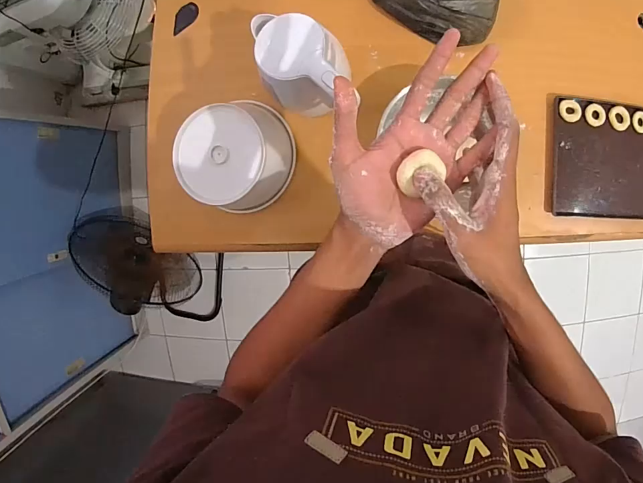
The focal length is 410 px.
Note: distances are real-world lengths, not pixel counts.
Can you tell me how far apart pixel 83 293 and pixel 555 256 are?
1.728m

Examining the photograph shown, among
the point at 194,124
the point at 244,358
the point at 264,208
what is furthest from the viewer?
the point at 264,208

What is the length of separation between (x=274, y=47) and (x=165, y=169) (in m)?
0.394

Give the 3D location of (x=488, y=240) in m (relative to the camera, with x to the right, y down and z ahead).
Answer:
(0.125, 0.000, 0.292)

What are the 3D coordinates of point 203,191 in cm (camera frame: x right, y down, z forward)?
(-19.9, -8.0, 66.4)

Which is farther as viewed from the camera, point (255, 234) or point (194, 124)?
point (255, 234)

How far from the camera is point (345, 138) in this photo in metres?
0.312

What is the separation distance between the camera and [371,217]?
0.335 meters

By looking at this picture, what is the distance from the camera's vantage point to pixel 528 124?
2.294 feet

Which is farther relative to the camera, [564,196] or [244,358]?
[564,196]

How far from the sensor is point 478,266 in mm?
298

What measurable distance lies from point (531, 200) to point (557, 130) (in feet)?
0.495

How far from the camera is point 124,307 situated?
4.412 feet

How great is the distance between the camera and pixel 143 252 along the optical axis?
51.31 inches

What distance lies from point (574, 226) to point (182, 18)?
91.8 centimetres

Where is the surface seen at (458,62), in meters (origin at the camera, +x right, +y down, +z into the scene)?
(0.257, -0.346, 0.708)

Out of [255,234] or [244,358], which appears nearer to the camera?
[244,358]

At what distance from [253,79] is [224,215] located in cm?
27.3

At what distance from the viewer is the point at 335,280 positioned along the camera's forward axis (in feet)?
1.222

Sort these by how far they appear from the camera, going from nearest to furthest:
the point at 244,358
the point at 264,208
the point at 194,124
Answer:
the point at 244,358 < the point at 194,124 < the point at 264,208

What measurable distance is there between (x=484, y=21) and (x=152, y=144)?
69.7cm

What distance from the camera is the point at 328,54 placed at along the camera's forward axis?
0.548m

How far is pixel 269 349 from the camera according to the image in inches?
15.05
